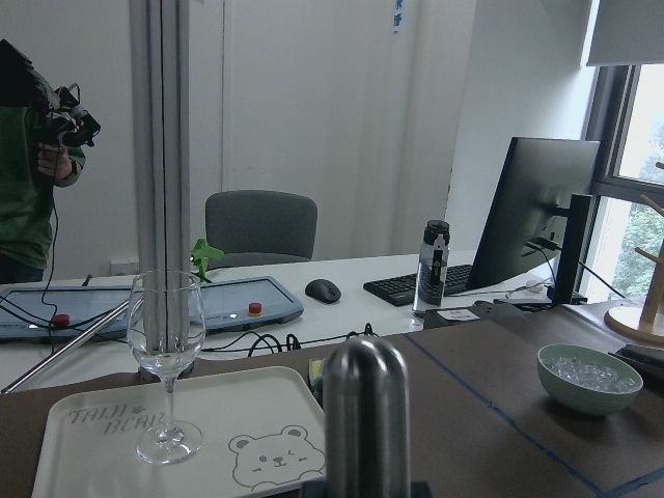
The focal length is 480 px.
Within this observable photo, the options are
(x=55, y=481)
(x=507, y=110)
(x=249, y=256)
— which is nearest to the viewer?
(x=55, y=481)

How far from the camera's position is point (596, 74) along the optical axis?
2589 mm

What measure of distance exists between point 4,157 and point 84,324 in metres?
0.68

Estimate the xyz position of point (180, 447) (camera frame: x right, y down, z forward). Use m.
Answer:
(-0.167, 0.215, 0.529)

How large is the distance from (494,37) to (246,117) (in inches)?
49.96

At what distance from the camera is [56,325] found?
930 millimetres

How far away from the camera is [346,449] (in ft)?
0.37

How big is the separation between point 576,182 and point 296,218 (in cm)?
106.2

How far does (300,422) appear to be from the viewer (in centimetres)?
59.2

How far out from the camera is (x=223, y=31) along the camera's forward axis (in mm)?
2368

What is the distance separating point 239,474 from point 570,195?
1.02 meters

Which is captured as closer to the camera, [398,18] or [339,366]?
[339,366]

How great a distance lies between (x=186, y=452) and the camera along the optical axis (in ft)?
1.71

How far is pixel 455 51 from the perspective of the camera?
7.262 feet

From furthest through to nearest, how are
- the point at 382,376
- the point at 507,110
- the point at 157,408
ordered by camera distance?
the point at 507,110, the point at 157,408, the point at 382,376

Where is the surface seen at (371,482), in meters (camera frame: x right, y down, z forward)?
(0.009, 0.052, 0.109)

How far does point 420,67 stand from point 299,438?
7.268 feet

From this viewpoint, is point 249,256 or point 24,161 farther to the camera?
point 249,256

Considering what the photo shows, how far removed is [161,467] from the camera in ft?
1.65

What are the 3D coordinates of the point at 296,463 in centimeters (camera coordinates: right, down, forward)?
(-4.0, 23.0, 52.5)

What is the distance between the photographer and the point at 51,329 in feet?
3.03

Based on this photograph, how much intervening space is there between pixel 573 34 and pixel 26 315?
2635 millimetres

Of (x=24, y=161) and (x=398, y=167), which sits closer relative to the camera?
(x=24, y=161)
